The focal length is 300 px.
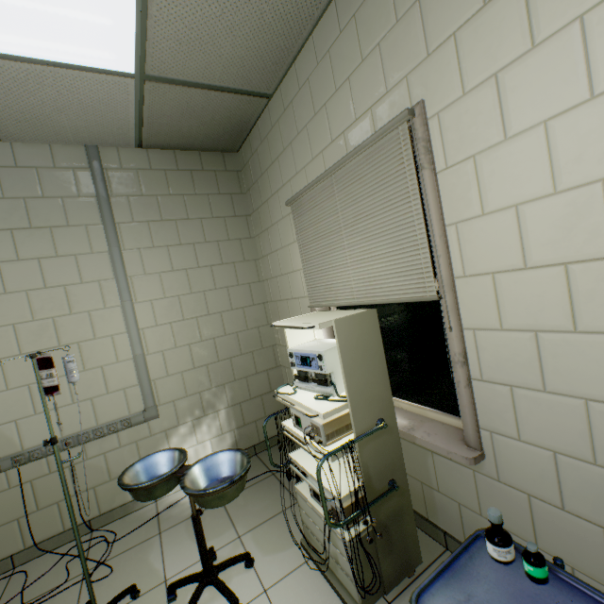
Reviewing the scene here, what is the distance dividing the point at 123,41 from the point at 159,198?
4.47 ft

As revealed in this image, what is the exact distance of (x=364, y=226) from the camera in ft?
6.03

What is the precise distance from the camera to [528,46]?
1045 millimetres

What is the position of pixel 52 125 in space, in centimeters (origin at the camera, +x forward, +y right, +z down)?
(234, -193, -136)

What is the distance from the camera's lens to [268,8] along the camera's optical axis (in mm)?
1717

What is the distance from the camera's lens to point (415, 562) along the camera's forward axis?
64.8 inches

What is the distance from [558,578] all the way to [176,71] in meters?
3.07

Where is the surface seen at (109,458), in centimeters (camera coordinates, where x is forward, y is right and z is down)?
(267, -170, 138)

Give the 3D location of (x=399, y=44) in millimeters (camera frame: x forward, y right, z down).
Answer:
(1457, 471, -1241)

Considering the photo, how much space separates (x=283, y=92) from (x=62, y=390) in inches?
119

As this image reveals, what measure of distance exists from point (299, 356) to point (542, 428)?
44.9 inches

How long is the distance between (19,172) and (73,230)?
568 mm

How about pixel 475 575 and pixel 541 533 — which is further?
pixel 541 533

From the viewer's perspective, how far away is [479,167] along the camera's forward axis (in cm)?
125

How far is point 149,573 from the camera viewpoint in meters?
2.04

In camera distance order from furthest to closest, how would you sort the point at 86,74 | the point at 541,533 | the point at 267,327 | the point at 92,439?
the point at 267,327, the point at 92,439, the point at 86,74, the point at 541,533

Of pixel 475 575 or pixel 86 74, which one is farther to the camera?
pixel 86 74

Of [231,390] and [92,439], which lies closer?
[92,439]

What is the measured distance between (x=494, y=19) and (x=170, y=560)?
11.3ft

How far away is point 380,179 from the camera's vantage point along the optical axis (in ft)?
5.46

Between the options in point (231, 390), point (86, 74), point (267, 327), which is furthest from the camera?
point (267, 327)

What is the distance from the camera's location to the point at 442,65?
1306 millimetres

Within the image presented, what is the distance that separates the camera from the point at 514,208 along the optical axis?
118cm
